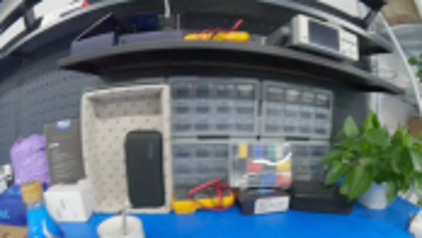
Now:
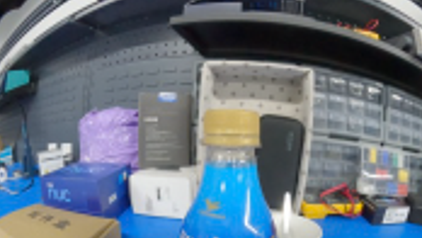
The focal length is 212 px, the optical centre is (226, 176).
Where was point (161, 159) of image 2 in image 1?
[64, 175]
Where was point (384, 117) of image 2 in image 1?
[259, 112]
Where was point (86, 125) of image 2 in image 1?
[14, 153]
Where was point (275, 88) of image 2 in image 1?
[143, 104]
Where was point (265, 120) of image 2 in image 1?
[129, 135]
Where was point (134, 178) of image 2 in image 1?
[47, 194]
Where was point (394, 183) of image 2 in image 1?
[271, 174]
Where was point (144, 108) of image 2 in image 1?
[48, 136]
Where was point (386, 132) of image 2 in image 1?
[262, 125]
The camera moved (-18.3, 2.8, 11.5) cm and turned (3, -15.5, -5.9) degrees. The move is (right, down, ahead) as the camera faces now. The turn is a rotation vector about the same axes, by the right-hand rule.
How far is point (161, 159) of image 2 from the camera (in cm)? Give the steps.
In image 1: (64, 175)
Lens distortion: too large to triangulate
Estimated depth ~ 52.0 cm
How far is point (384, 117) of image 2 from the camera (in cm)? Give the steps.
In image 1: (259, 112)
Lens distortion: too large to triangulate
Estimated depth ~ 48.2 cm
